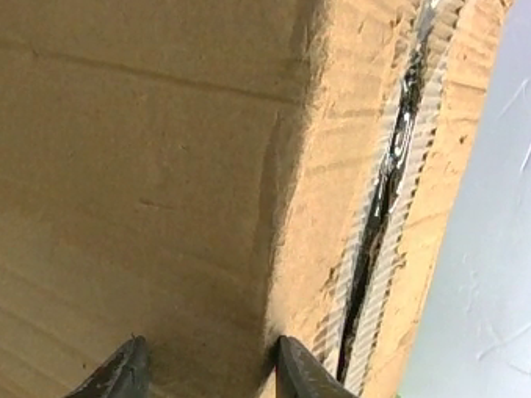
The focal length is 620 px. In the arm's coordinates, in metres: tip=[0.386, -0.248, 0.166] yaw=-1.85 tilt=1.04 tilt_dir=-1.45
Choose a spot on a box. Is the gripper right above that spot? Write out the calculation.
Box: pixel (137, 104)
Where the gripper would land: (6, 274)
Gap right in the picture ≈ 0.007 m
Gap up in the picture ≈ 0.055 m
Picture right, in the arm's axes = (cos(yaw), sin(yaw)) = (cos(-1.85), sin(-1.85)) = (-0.276, -0.961)
Picture up, in the arm's axes = (-sin(yaw), cos(yaw)) = (0.961, -0.276)
Move = gap right · picture right + gap up · picture up = 0.007 · (-0.276, -0.961) + 0.055 · (0.961, -0.276) = (0.051, -0.022) m
Target = tip + move = (0.386, -0.248) + (0.051, -0.022) = (0.437, -0.270) m
Distance to move = √(0.051² + (-0.022)²) = 0.056 m
Lined up (within 0.02 m)? 0.056 ≥ 0.02, so no
